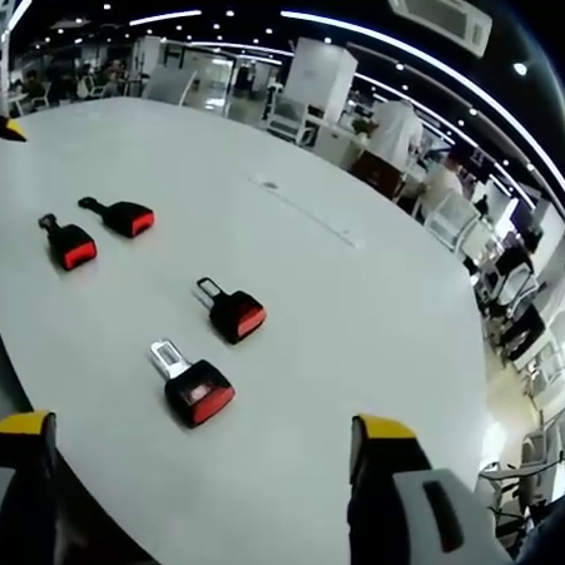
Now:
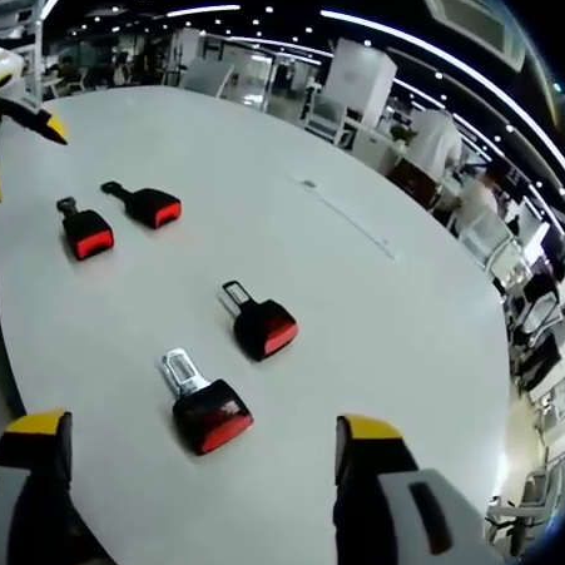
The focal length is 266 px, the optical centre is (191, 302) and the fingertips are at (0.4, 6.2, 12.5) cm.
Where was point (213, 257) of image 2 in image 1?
[185, 258]
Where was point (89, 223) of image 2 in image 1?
[73, 236]
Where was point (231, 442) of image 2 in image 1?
[218, 414]
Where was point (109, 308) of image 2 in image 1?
[98, 310]
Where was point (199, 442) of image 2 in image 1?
[190, 416]
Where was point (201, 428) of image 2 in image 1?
[191, 403]
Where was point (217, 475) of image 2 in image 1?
[209, 445]
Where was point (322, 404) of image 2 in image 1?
[297, 376]
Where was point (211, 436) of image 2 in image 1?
[200, 409]
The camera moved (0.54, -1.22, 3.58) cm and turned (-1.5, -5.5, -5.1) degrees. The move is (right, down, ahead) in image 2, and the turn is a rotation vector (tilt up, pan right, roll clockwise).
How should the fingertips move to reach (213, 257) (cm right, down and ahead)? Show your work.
In image 1: (185, 258)
Lens distortion: small
With the camera's turn undone = (185, 258) rotated by (1.5, 5.5, 5.1) degrees = (215, 251)
Parallax in y = 251 − 257 = -6 px, too small to triangulate
Depth by eye ≈ 31.4 cm
Right of the camera = (x − centre x) × depth / focal length = (213 − 191) × 31.4 / 266 = 2.6 cm
Down from the camera = (y − centre y) × depth / focal length = (257 − 302) × 31.4 / 266 = -5.3 cm
Offset = (right, down, depth) − fingertips = (2.6, -5.3, 31.4) − (0.4, 6.2, 12.5) = (2.2, -11.5, 18.9) cm
Between the fingers? no
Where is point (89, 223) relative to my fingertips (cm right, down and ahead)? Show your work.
In image 1: (73, 236)
Lens distortion: too large to triangulate
Depth by eye ≈ 28.6 cm
Right of the camera ≈ -12.0 cm
Down from the camera ≈ -9.3 cm
Offset = (right, down, depth) − fingertips = (-12.0, -9.3, 28.6) − (0.4, 6.2, 12.5) = (-12.4, -15.5, 16.1) cm
Between the fingers? no
